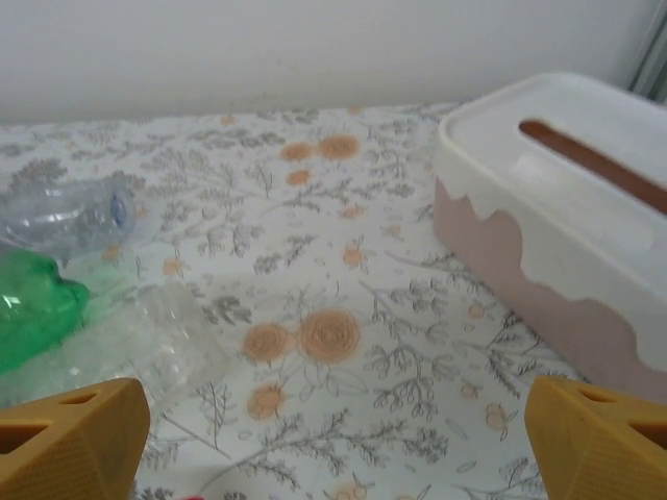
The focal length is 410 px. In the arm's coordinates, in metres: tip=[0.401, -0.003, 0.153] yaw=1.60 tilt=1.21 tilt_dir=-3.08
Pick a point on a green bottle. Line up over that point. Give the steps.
Green bottle: pixel (31, 313)
Where the gripper would land: below the picture
Offset right in the picture: about -0.183 m
Offset up in the picture: about 0.094 m
Picture right, in the arm's axes = (cos(yaw), sin(yaw)) = (cos(1.60), sin(1.60)) = (-0.029, 1.000)
Picture up, in the arm's axes = (-sin(yaw), cos(yaw)) = (-1.000, -0.029)
Move = offset right * picture right + offset up * picture up = -0.183 * (-0.029, 1.000) + 0.094 * (-1.000, -0.029) = (-0.089, -0.186) m
Target = tip + move = (0.401, -0.003) + (-0.089, -0.186) = (0.312, -0.189) m
Length of the move = sqrt((-0.089)^2 + (-0.186)^2) = 0.206 m
Lined up to begin with (within 0.02 m)? 0.206 >= 0.02, so no
